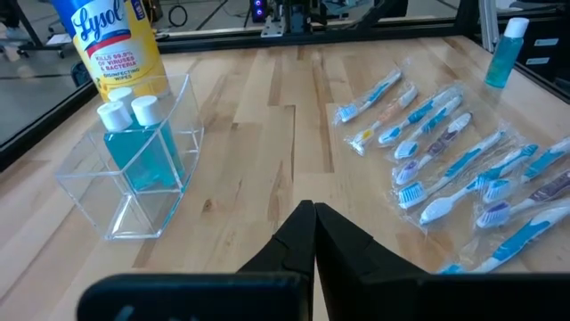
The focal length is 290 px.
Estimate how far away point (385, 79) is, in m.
0.457
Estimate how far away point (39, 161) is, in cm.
36.5
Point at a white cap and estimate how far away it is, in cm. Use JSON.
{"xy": [113, 115], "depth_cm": 25.4}
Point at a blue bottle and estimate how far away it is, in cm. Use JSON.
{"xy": [509, 45], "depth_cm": 40.4}
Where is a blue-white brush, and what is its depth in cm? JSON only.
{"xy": [412, 194], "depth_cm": 26.2}
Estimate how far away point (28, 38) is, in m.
3.479
